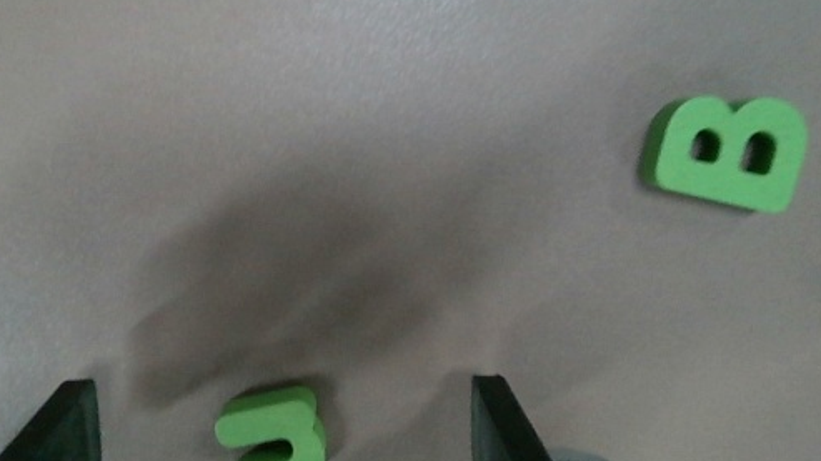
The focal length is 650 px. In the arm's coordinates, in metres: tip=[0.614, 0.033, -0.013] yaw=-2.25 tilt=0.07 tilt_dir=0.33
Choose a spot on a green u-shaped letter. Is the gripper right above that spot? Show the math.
Green u-shaped letter: at (272, 441)
Going straight down, the gripper lands at: (285, 388)
Offset right in the picture ≈ -0.003 m
Offset up in the picture ≈ -0.012 m
Picture right, in the arm's axes = (cos(yaw), sin(yaw)) = (cos(-2.25), sin(-2.25)) = (-0.628, -0.778)
Picture up, in the arm's axes = (-sin(yaw), cos(yaw)) = (0.778, -0.628)
Move = offset right × picture right + offset up × picture up = -0.003 × (-0.628, -0.778) + (-0.012) × (0.778, -0.628) = (-0.007, 0.010) m
Target = tip + move = (0.614, 0.033) + (-0.007, 0.010) = (0.607, 0.043) m
Distance to move = √((-0.007)² + 0.010²) = 0.012 m
Lined up (within 0.02 m)? 0.012 < 0.02, so yes
